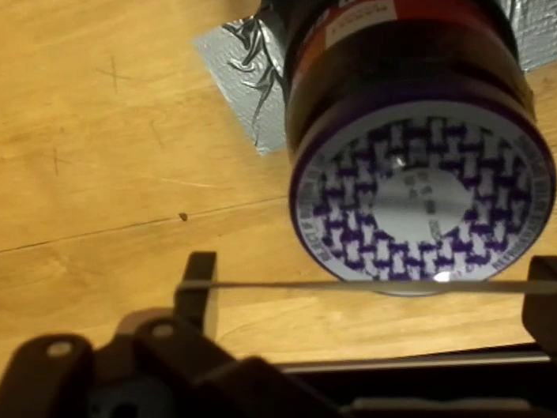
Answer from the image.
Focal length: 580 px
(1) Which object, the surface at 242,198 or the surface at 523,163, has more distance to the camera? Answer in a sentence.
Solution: For the surface at 242,198 versus the surface at 523,163, the deeper object is the surface at 242,198.
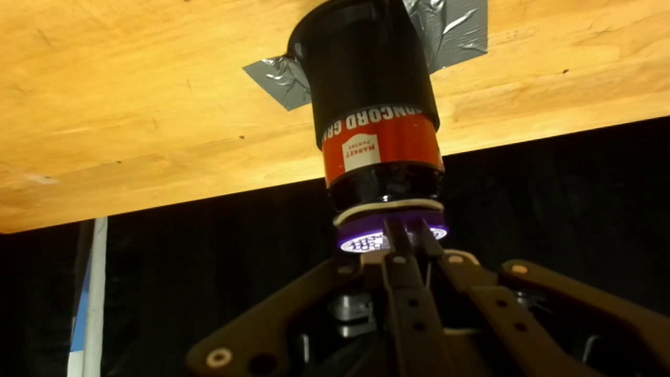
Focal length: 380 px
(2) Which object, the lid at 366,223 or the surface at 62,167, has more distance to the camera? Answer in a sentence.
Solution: For the lid at 366,223 versus the surface at 62,167, the deeper object is the surface at 62,167.
